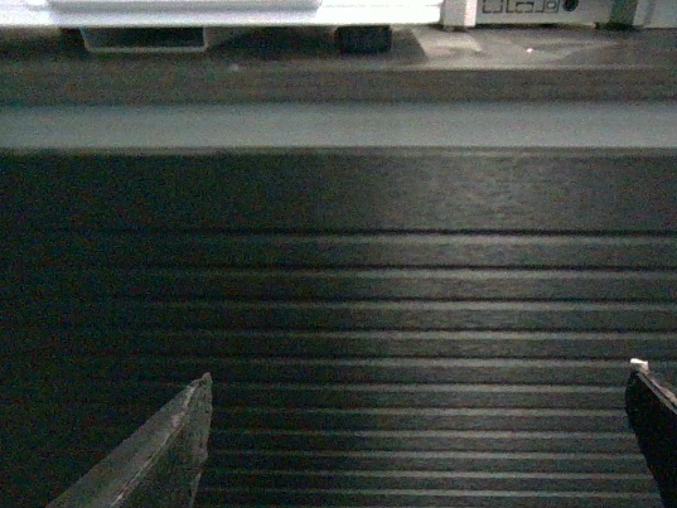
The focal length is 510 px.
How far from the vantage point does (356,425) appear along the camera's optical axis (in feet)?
1.158

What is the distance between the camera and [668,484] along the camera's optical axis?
8.0cm

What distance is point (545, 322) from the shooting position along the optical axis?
0.987ft

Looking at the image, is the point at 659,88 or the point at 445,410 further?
the point at 445,410

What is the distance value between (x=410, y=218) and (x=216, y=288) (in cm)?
12.2

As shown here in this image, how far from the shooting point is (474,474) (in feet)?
1.213

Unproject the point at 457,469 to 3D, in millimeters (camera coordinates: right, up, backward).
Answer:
(89, -162, -369)

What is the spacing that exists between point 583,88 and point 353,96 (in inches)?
4.39

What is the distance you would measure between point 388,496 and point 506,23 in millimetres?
394

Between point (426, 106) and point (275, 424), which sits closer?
point (426, 106)

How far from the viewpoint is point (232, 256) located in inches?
11.50

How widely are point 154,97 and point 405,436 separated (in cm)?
26.8

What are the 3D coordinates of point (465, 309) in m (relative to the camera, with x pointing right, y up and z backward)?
(0.076, -0.033, -0.299)

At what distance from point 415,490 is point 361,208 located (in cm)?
24.5

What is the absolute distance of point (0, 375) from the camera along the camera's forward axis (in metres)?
0.339

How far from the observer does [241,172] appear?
0.882ft

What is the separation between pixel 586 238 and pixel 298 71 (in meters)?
0.177

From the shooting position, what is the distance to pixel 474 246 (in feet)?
0.912

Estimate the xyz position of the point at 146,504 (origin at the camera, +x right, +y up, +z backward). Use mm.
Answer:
(-29, -38, -75)

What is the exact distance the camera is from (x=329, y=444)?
36.5 centimetres
